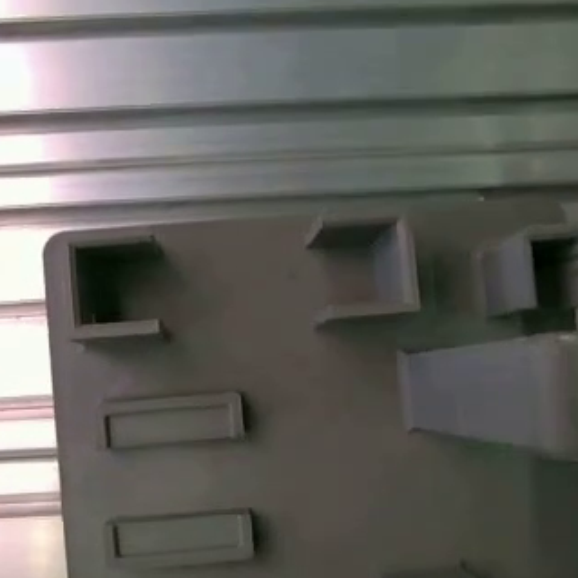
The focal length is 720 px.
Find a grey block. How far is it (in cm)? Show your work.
Position in the image: (555, 394)
Edges: (531, 338), (539, 454)
Apparent size = sqrt((539 - 531)^2 + (454 - 338)^2) = 116 px
True size: about 2.6 cm
Distance = focal length * true size / apparent size = 720 * 2.6 / 116 = 16.1 cm
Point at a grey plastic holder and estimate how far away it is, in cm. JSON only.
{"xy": [542, 267], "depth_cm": 28.1}
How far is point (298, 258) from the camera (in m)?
0.29
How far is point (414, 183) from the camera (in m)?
0.30
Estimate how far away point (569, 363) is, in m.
0.15
